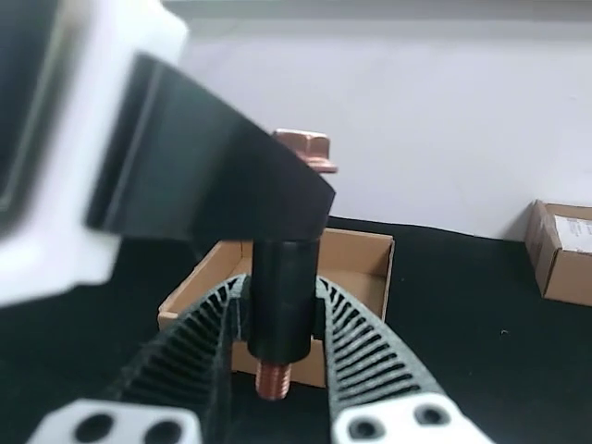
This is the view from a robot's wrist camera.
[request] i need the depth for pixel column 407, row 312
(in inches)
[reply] Roughly 14.2 inches.
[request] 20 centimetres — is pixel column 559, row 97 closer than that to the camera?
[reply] no
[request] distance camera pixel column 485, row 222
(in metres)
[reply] The depth is 0.473 metres.
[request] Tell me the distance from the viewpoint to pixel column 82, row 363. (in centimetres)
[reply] The depth is 31.9 centimetres.
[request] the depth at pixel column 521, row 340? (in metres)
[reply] Its depth is about 0.328 metres.
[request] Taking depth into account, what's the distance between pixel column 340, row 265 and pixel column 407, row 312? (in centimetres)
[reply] Approximately 7.5 centimetres.
